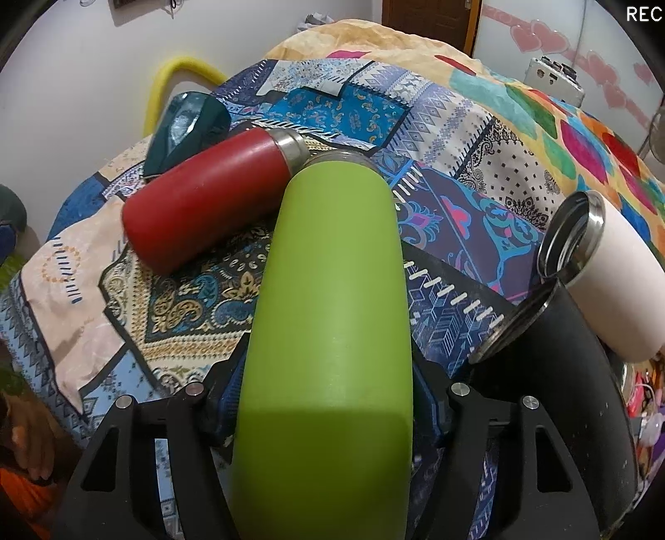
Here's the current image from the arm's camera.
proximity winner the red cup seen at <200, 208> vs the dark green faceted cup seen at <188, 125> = The red cup.
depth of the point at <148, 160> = 16.2 centimeters.
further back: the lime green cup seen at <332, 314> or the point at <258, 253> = The point at <258, 253>.
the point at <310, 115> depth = 38.2 centimeters.
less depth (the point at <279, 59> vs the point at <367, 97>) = The point at <367, 97>.
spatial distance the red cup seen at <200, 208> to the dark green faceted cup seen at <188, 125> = 10.8 centimeters.
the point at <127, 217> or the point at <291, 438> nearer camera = The point at <291, 438>.
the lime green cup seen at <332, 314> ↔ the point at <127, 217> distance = 13.2 centimeters.
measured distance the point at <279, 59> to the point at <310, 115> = 27.4 centimeters.
